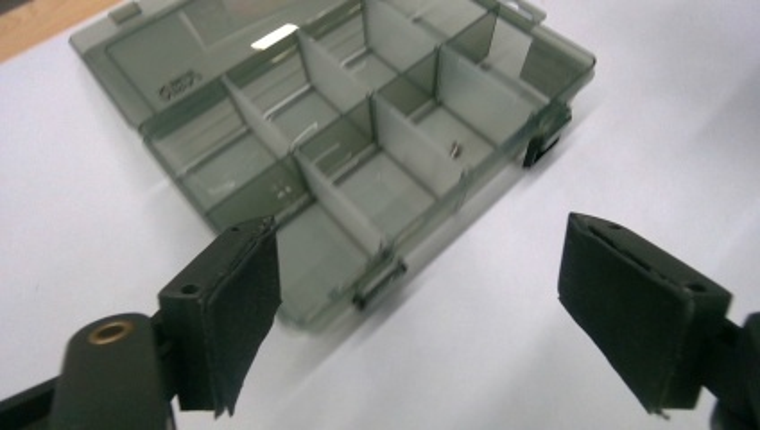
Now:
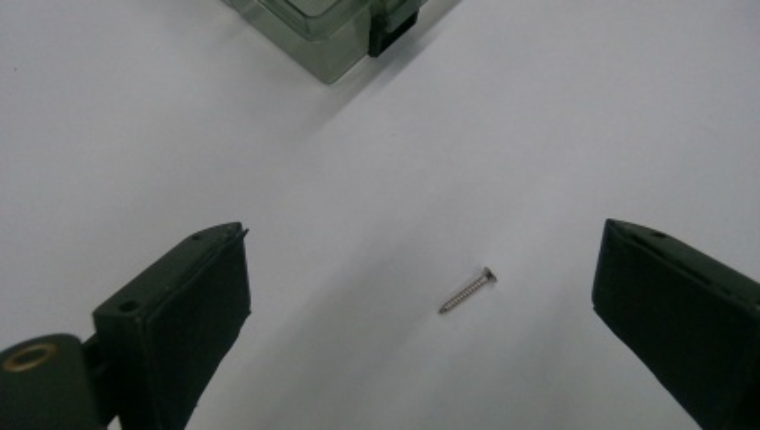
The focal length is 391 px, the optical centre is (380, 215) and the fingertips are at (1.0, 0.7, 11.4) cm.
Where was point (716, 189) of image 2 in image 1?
out of view
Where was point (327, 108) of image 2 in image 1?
[308, 360]
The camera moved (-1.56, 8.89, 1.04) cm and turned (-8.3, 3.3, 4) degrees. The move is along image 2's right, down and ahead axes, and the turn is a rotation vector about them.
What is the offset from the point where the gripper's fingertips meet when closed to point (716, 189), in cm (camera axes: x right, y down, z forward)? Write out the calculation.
Same point in image 1: out of view, so can't triangulate
Depth ≈ 15.7 cm
Right of the camera ≈ 13.7 cm
Down from the camera ≈ -1.1 cm
Offset = (right, down, depth) - fingertips = (13.7, -1.1, 15.7) - (1.0, 0.7, 11.4) = (12.7, -1.8, 4.3) cm
Is that point where the fingertips would close? no
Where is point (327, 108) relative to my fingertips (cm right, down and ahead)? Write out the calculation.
Same point in image 1: (308, 360)
Lens distortion: small
Without the rotation = (308, 360) rotated by (8.3, -3.3, -4) degrees = (296, 305)
Parallax in y = 305 - 108 = 197 px
Pixels from centre = 305 - 215 = 90 px
Depth = (focal length * move down - pixels from centre * move ahead) / parallax = (391 * 8.89 - 90 * 1.04) / 197 = (3475.99 - 93.6) / 197 = 3382.39 / 197 = 17.2 cm
Right of the camera = (x - centre x) * depth / focal length = (327 - 380) * 17.2 / 391 = -2.3 cm
Down from the camera = (y - centre y) * depth / focal length = (108 - 215) * 17.2 / 391 = -4.7 cm
Offset = (right, down, depth) - fingertips = (-2.3, -4.7, 17.2) - (1.0, 0.7, 11.4) = (-3.3, -5.4, 5.8) cm
Is that point where the fingertips would close? no
